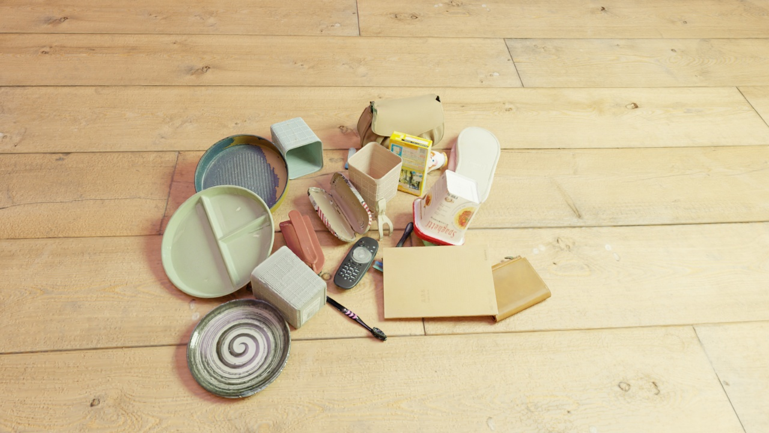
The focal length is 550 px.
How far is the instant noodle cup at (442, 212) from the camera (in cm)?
111.2
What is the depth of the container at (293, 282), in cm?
100.9
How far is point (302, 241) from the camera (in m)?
1.055
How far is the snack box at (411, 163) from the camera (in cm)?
119.9
